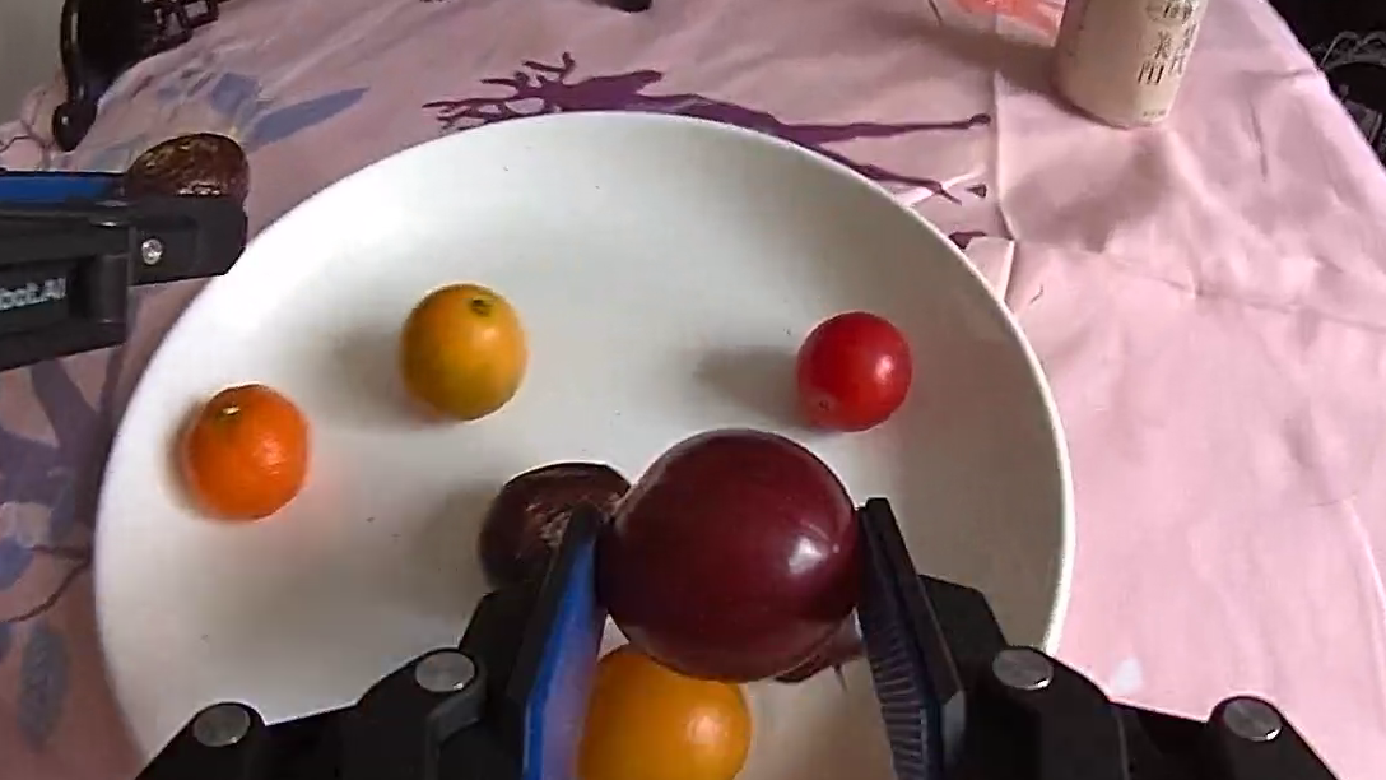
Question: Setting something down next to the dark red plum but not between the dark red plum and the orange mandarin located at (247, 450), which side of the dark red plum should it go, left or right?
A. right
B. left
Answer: A.

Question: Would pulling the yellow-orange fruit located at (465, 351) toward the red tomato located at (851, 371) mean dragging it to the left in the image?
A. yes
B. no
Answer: B.

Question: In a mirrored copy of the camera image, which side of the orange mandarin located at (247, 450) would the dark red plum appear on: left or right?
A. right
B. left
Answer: B.

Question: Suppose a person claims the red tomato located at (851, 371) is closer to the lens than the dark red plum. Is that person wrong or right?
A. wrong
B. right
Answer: A.

